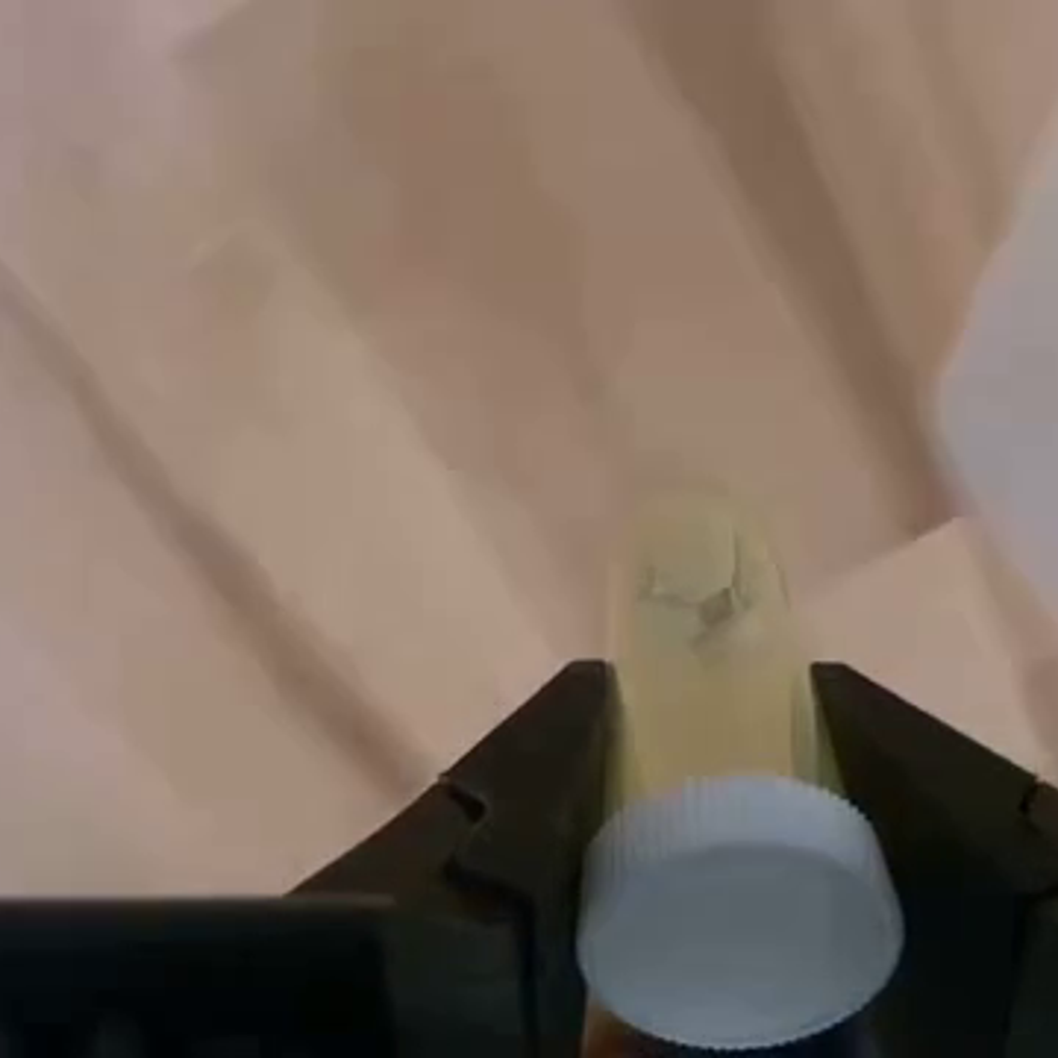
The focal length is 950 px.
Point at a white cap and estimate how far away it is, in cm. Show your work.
Pixel: (742, 915)
Opposite edges: (583, 912), (897, 912)
Apparent size = 897 − 583 = 314 px
Real size ≈ 2.4 cm
Depth = focal length × real size / apparent size = 950 × 2.4 / 314 = 7.3 cm
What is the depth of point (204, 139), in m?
0.160
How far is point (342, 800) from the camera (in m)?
0.217
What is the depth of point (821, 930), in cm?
7.3
